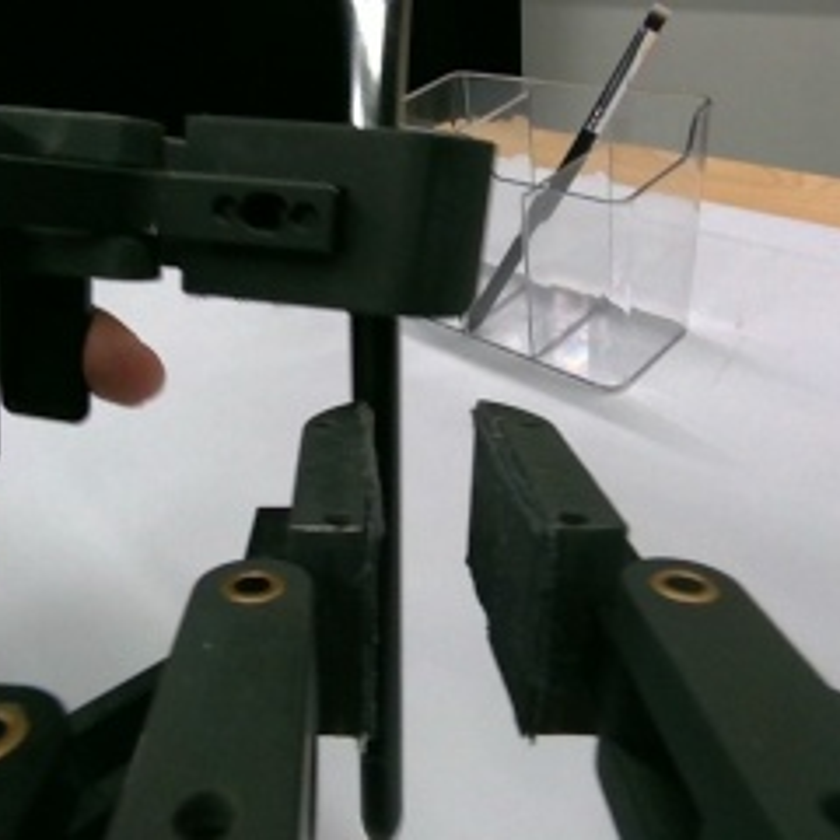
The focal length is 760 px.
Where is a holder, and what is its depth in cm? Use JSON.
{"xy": [589, 306], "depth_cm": 29.4}
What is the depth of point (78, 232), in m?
0.10
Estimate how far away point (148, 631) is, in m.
0.27
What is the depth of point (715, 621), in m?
0.06
